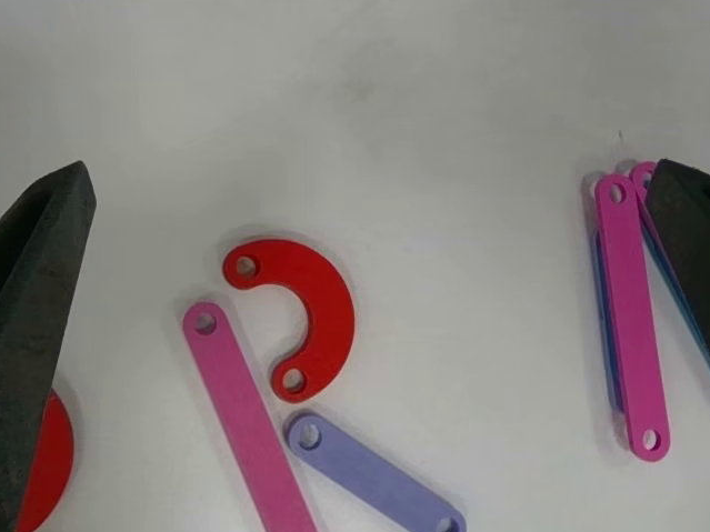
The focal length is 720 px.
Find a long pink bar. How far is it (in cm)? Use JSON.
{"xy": [616, 198], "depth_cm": 33.7}
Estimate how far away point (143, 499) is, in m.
0.278
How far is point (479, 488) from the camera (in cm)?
30.9
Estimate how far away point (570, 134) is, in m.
0.345
